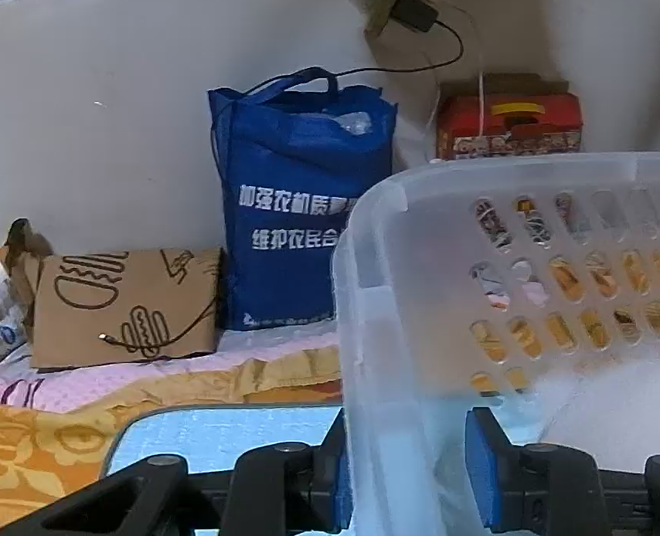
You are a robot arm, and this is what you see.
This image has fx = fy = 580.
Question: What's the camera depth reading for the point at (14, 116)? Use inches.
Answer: 29.4

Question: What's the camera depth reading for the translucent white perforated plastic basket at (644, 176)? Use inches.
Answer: 7.4

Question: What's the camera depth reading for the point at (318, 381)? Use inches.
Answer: 26.2

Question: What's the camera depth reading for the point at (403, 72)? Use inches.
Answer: 33.4

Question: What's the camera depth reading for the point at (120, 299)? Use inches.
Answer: 32.8

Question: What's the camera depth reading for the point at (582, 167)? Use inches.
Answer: 7.4

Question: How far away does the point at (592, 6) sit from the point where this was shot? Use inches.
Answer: 33.5

